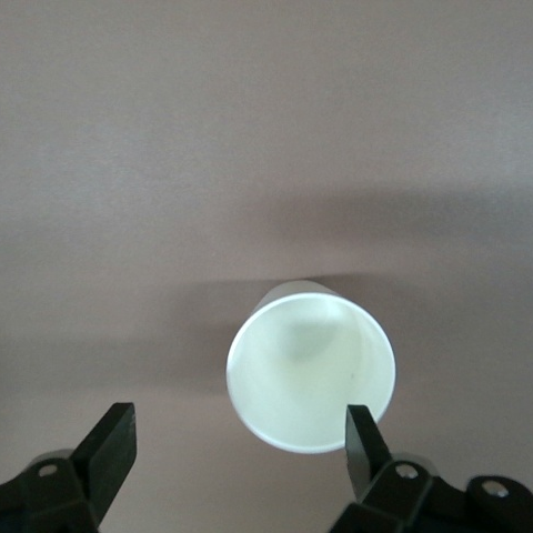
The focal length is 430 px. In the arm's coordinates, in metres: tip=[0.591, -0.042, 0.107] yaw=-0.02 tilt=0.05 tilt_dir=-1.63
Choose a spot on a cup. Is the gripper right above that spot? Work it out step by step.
Cup: pixel (309, 355)
Where the gripper would land: (246, 378)
Offset right in the image: about 0.037 m
Offset up in the image: about -0.009 m, after correcting for the viewing angle (in raw pixels, the point is above the landing spot)
Image right, in the arm's axes = (cos(yaw), sin(yaw)) = (cos(-0.02), sin(-0.02)) = (1.000, -0.020)
Image up, in the arm's axes = (-sin(yaw), cos(yaw)) = (0.020, 1.000)
Move = offset right * image right + offset up * image up = 0.037 * (1.000, -0.020) + (-0.009) * (0.020, 1.000) = (0.037, -0.010) m
New position = tip + move = (0.591, -0.042) + (0.037, -0.010) = (0.628, -0.052) m
Distance to move = sqrt(0.037^2 + (-0.010)^2) = 0.038 m
Lined up (within 0.02 m)? 0.038 >= 0.02, so no
